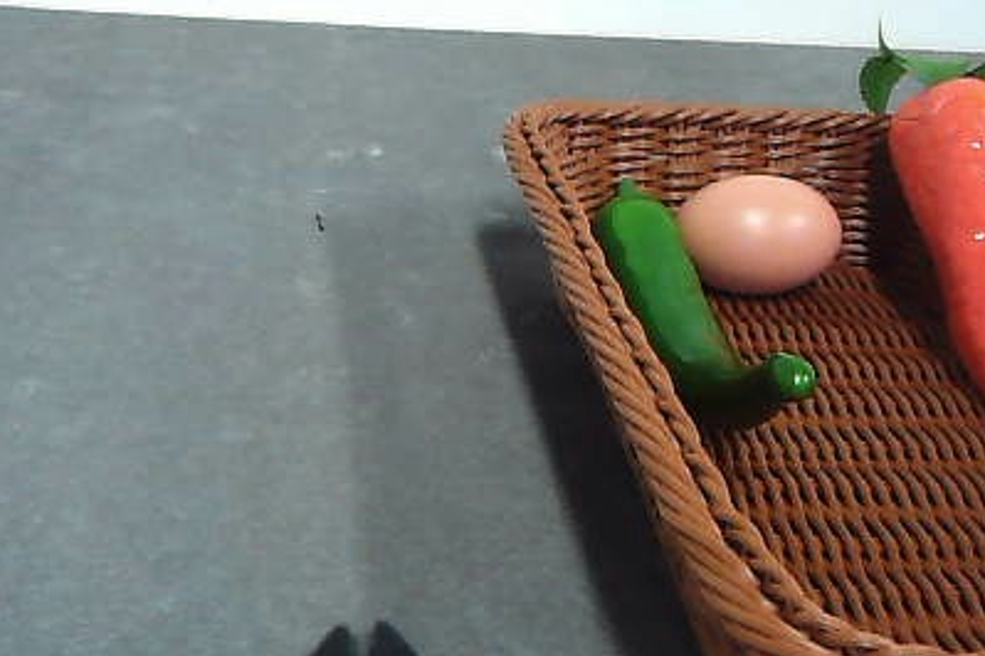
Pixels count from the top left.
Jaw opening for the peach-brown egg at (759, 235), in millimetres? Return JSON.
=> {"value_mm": 56}
